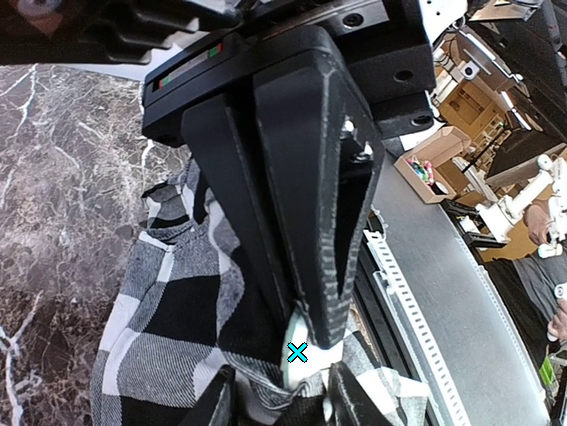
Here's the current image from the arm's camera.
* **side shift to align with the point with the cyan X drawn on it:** right by 0.003 m
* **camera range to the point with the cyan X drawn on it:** 0.077 m
